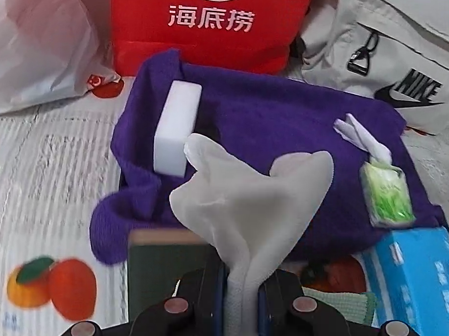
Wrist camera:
Input: Keeping the white cloth near [254, 215] where it is, which way must the green packet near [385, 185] be moved to reach it, right or left?
Output: left
Input: Is the white cloth near [254, 215] at a smaller or larger distance from the camera than the green packet? Say closer or farther.
Output: closer
Input: Which vertical direction in the image is the white cloth near [254, 215] from the white sponge block near [178, 116]? Answer up or down.
Output: down
Input: does moving the white sponge block near [178, 116] to the white cloth near [254, 215] mean bringing it closer to the camera or farther from the camera?
Output: closer
Input: Compared with the white cloth near [254, 215], is the purple towel near [262, 119] closer to the camera or farther from it?
Output: farther
Input: Is the measured width of the white sponge block near [178, 116] below 0.8 inches?
Output: Nope
Input: In terms of the image's left and right, which way does the green packet go to reach the white sponge block near [178, 116]?
Output: left
Input: In this image, would the green packet be right or left of the purple towel near [262, 119]?
Output: right
